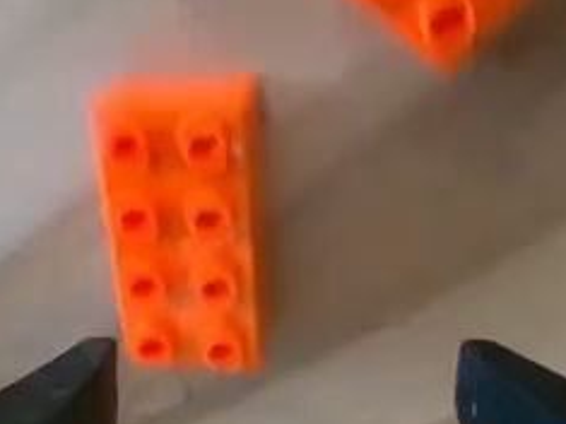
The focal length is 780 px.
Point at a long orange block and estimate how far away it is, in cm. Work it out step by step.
Position in the image: (181, 220)
Edges: (176, 79), (179, 365)
Size in the image = sqrt((179 - 176)**2 + (365 - 79)**2) = 286 px
Real size ~ 6.6 cm
Depth = focal length * real size / size in the image = 780 * 6.6 / 286 = 18.0 cm
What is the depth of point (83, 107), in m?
0.18
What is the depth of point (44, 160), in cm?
18.7
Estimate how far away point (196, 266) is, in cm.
17.3
